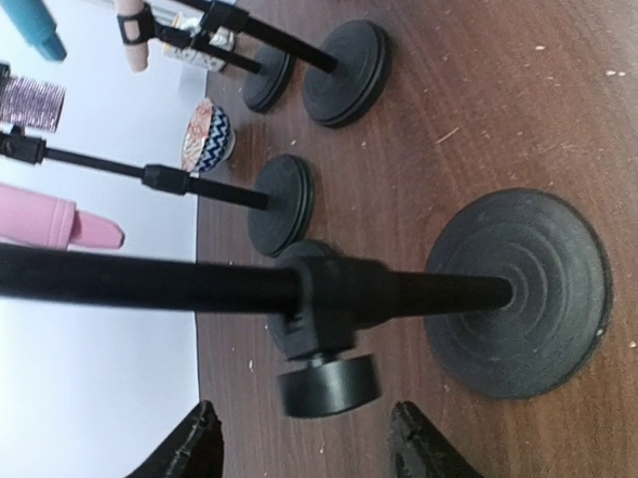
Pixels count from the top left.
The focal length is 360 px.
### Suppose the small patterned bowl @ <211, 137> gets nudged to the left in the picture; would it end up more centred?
no

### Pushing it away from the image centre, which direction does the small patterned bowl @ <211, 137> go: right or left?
left

